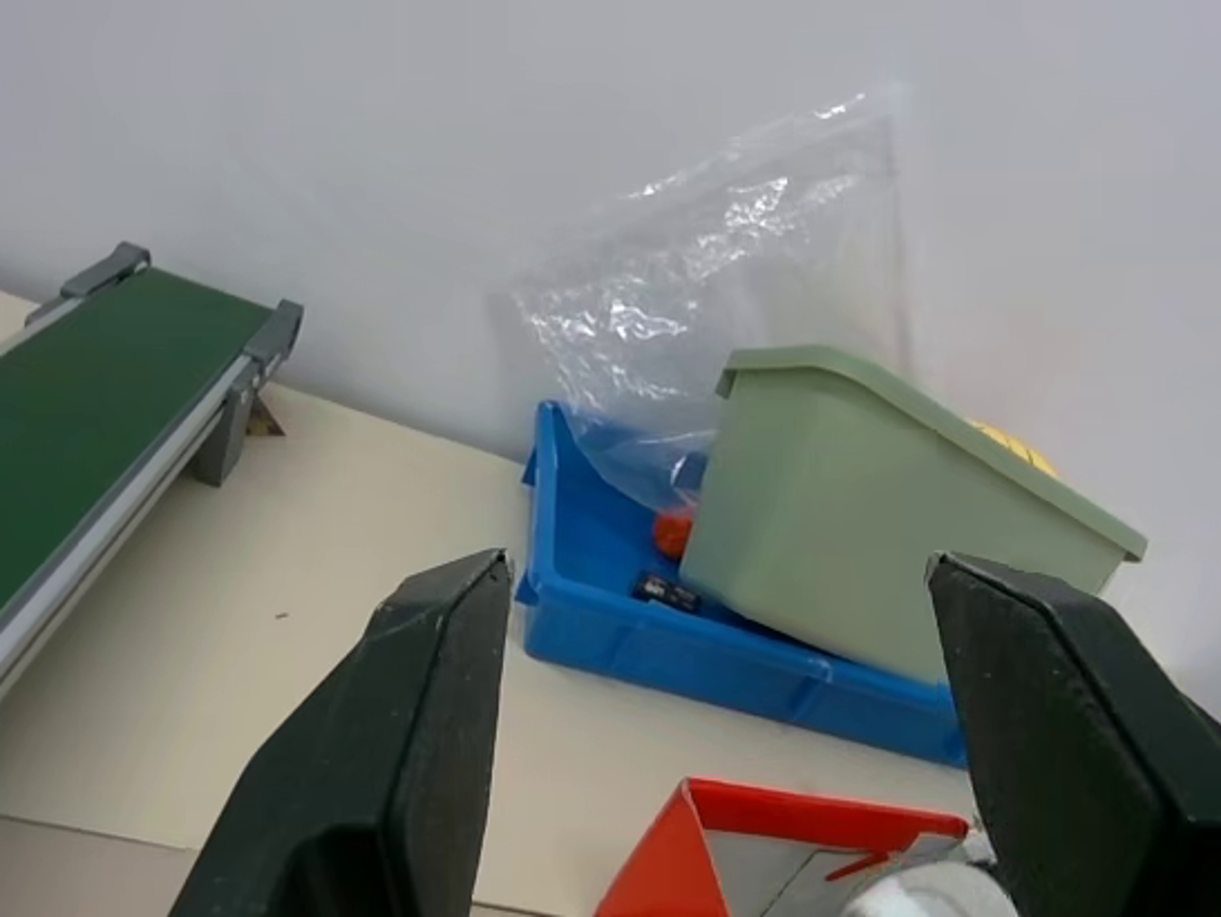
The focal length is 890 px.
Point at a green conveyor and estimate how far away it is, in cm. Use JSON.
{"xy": [16, 515], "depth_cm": 32.9}
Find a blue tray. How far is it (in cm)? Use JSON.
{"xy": [663, 636], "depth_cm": 48.4}
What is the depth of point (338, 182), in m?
0.580
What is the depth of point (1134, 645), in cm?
7.3
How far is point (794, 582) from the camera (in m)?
0.494
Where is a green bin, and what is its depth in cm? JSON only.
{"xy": [841, 475], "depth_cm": 49.1}
